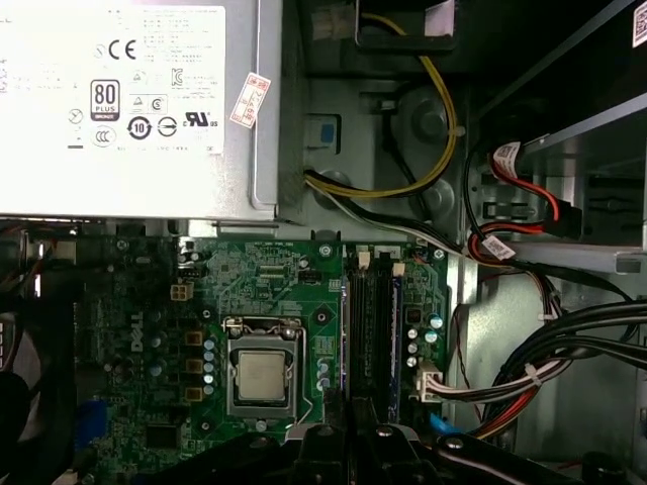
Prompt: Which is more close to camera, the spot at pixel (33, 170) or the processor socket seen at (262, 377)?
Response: spot at pixel (33, 170)

